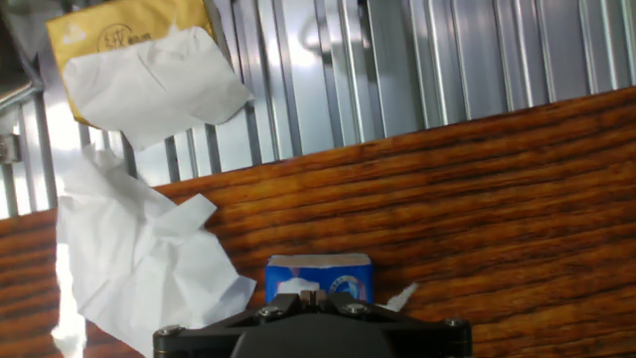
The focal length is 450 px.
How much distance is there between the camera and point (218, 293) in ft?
1.281

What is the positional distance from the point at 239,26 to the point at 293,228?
0.198 metres

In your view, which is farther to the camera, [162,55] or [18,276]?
[18,276]

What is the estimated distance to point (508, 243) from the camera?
42.1 cm

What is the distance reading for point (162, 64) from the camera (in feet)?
1.207

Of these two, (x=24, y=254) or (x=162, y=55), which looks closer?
(x=162, y=55)

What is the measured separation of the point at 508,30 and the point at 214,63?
272 millimetres

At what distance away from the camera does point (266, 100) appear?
1.402ft

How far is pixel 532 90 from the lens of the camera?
1.382 feet

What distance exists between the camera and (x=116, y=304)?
424 millimetres

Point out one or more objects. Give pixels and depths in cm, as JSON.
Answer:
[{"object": "pack", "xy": [320, 270], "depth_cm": 37.7}]

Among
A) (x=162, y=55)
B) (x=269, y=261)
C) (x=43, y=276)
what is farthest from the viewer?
(x=43, y=276)

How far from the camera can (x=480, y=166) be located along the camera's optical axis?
0.421m

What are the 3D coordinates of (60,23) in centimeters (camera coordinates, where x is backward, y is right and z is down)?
(-37.3, -21.6, -12.5)

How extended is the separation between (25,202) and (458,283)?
0.419 m

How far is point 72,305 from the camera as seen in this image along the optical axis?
431 mm

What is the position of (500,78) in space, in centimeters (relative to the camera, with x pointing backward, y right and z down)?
(-42.2, 16.8, -9.1)

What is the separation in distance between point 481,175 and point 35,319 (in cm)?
44.7
